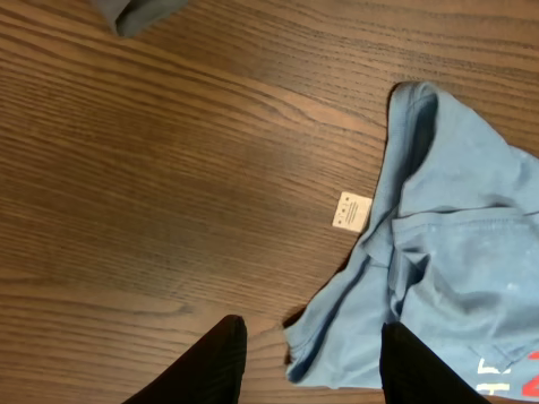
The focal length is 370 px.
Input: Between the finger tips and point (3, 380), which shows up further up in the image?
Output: The finger tips are further up in the image.
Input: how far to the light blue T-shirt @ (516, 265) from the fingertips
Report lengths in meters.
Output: It's 0.260 meters.
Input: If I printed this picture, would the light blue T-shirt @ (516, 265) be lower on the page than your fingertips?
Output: No.
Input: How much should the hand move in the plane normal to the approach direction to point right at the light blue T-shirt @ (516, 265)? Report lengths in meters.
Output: Move the gripper 0.163 meters right and 0.103 meters down.
